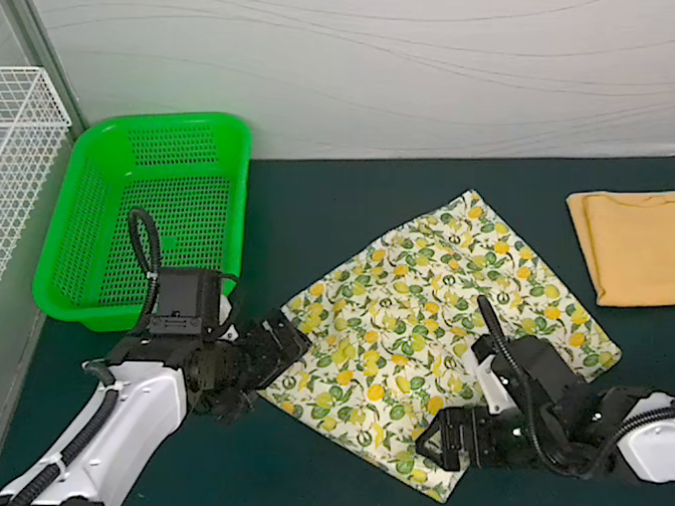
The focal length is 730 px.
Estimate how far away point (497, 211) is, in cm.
116.5
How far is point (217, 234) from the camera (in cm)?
102.0
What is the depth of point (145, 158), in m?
1.20
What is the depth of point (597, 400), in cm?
71.3
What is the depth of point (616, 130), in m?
1.24
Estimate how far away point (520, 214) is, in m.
1.17
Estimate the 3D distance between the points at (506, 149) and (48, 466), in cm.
91.2
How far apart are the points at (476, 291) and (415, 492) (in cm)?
30.4
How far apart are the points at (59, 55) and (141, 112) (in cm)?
15.5
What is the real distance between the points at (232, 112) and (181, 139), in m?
0.09
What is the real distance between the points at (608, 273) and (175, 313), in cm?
62.8
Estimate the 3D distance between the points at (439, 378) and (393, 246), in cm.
23.9
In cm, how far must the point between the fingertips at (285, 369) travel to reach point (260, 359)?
10.4
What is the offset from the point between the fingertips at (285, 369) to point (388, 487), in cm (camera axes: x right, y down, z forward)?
12.5, 14.1, -0.7
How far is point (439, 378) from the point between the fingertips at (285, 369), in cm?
20.1
